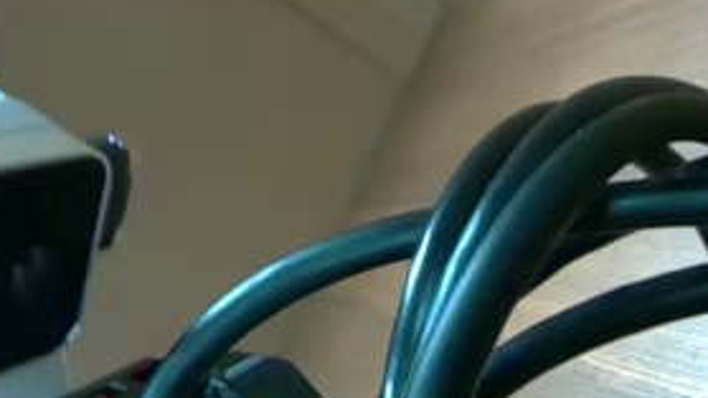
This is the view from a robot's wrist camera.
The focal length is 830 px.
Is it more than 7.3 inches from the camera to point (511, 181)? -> No
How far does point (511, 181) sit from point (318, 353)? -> 761 millimetres
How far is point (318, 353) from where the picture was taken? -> 828 millimetres
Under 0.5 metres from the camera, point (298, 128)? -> No
